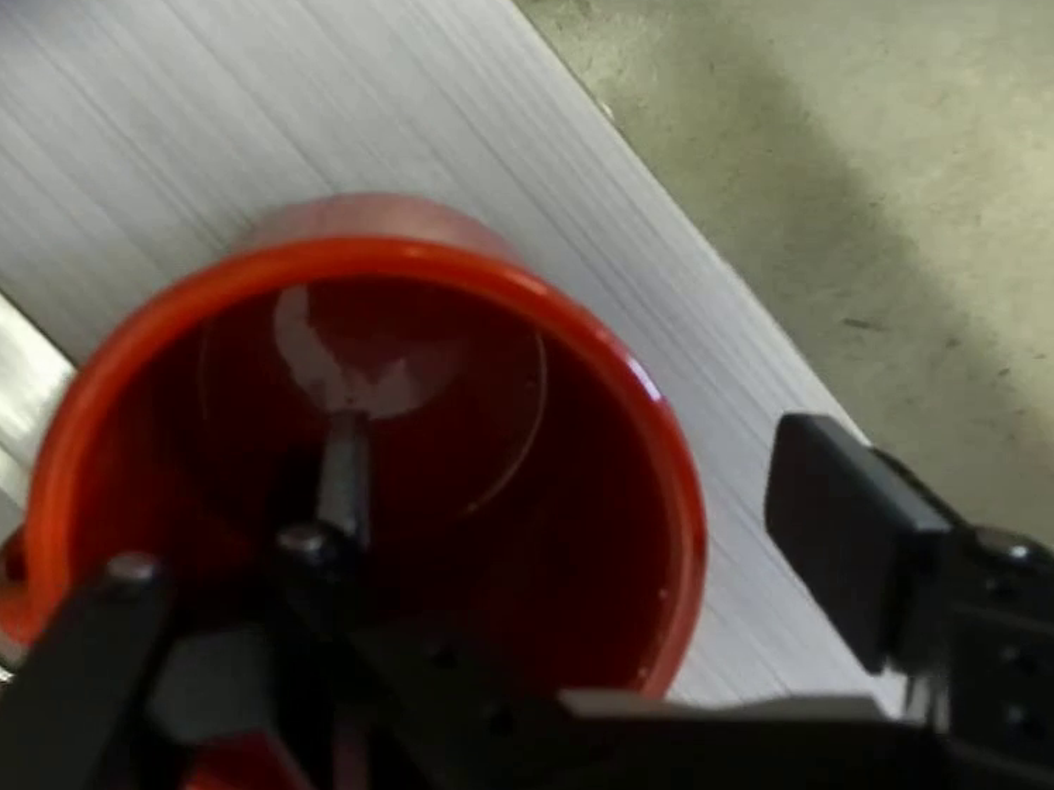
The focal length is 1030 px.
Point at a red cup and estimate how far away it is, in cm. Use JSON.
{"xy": [374, 313], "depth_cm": 20.1}
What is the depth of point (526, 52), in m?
0.191
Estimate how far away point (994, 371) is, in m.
1.178
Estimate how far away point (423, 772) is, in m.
0.087
